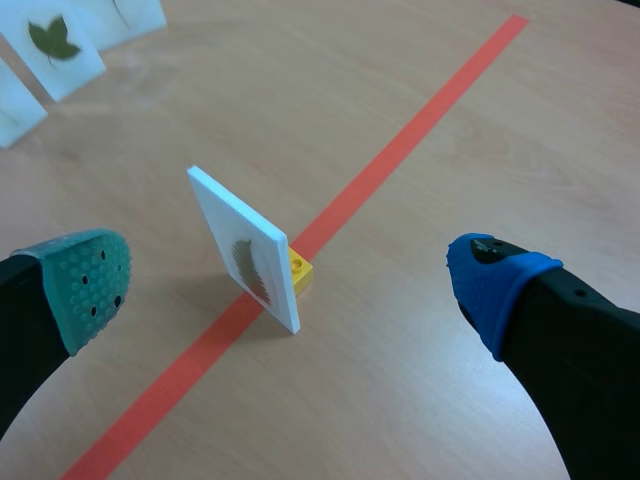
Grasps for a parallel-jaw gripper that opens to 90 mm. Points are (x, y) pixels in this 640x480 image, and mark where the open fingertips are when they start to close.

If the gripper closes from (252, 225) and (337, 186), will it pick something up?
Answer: No

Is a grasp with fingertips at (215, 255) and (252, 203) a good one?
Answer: Yes

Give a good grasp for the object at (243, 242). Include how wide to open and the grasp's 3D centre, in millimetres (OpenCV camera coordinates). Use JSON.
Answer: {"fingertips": [[214, 263], [273, 211]], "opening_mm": 42, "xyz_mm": [-42, -1, 204]}

